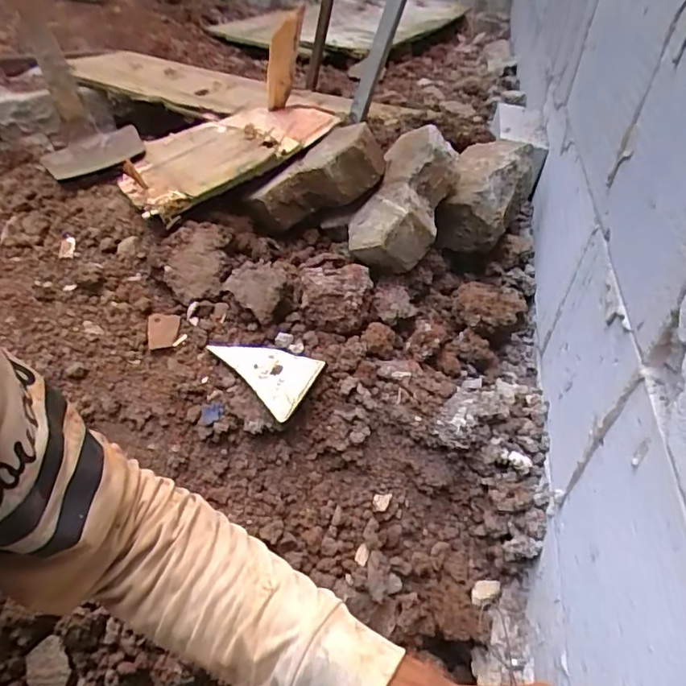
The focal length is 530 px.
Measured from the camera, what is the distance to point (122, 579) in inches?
13.74

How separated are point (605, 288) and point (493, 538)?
0.931ft

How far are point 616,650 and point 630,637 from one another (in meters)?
0.022

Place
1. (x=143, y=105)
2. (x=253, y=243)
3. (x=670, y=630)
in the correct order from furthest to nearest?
1. (x=143, y=105)
2. (x=253, y=243)
3. (x=670, y=630)

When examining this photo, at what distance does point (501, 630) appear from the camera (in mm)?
545

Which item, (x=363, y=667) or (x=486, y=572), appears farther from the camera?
(x=486, y=572)

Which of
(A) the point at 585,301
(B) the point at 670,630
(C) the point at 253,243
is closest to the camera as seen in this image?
(B) the point at 670,630

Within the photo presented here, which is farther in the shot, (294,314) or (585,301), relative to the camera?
(294,314)

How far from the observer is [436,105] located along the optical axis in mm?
1334

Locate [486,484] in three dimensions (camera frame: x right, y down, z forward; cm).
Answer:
(15.8, 15.5, 58.7)

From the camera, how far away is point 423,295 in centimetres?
71.4

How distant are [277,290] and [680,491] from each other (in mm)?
440

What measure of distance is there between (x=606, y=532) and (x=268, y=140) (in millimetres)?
668

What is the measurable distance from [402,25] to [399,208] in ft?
6.038

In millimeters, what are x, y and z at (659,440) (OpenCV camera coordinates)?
(205, 63, 346)

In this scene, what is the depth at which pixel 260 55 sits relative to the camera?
5.343 feet

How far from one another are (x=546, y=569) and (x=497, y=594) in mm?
81

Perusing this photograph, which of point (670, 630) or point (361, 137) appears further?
point (361, 137)

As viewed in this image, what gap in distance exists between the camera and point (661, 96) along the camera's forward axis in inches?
17.48

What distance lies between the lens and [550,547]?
1.716ft

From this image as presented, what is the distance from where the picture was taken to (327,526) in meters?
0.580

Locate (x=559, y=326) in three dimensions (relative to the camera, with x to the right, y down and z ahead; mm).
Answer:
(255, -19, 630)

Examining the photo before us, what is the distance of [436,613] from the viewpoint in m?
0.564
